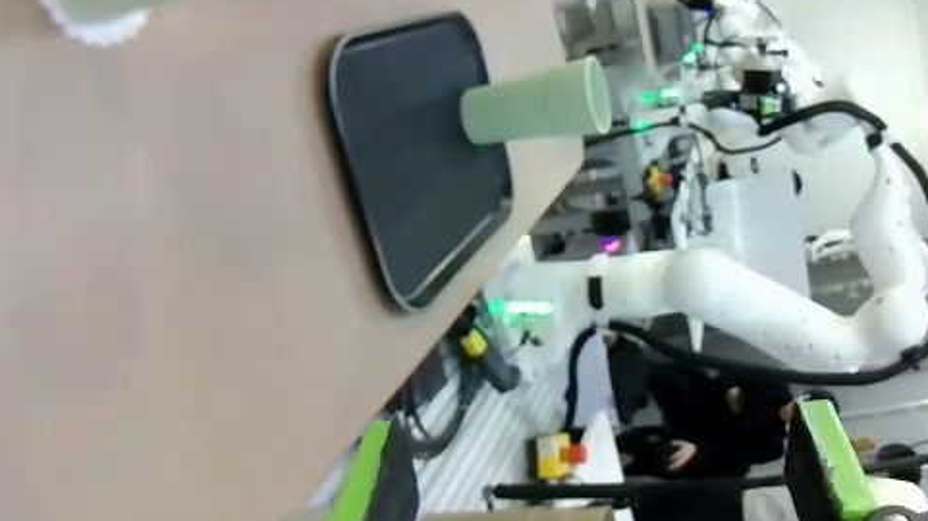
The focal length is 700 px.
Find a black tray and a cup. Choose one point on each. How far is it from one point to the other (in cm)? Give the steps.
Black tray: at (431, 193), depth ≈ 72.0 cm
Cup: at (560, 101), depth ≈ 75.4 cm
Offset in the image plane ≈ 16.7 cm
Depth offset = 75.4 - 72.0 = 3.4 cm
Total distance = sqrt(offset in the image plane^2 + depth offset^2) = sqrt(16.7^2 + 3.4^2) = 17.0 cm
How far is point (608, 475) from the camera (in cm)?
140.2
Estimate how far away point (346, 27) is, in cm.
60.9
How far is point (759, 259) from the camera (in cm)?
255.9
